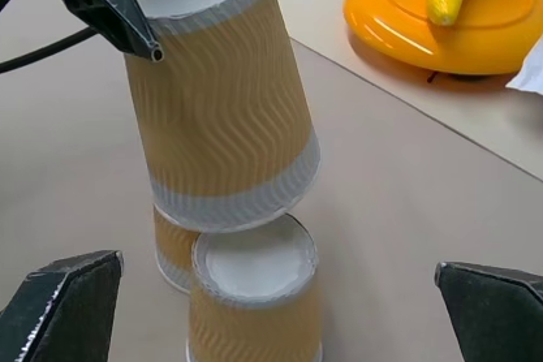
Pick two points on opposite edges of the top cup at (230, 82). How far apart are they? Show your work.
True span ~ 6.0 cm
Edges: (135, 103), (296, 68)
Span in pixels = sqrt((296 - 135)**2 + (103 - 68)**2) = 165 px
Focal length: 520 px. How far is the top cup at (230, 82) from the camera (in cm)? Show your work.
Distance from the camera = focal length * true span / span in pixels = 520 * 6.0 / 165 = 18.9 cm
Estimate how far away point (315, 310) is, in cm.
22.8
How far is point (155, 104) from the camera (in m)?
0.179
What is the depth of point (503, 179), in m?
0.365
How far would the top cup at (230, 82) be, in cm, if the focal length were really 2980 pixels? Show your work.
Distance from the camera = focal length * true span / span in pixels = 2980 * 6.0 / 165 = 108.4 cm
